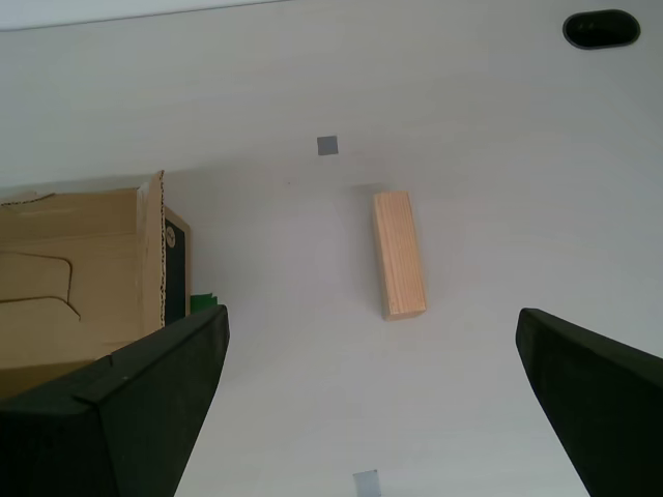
Input: need width of the wooden block seen at (404, 290)
Output: 39 mm
Input: What's the end-to-end length of the wooden block seen at (404, 290)?
Output: 126 mm
Input: Depth estimate for the wooden block seen at (404, 290), please.
Output: 383 mm
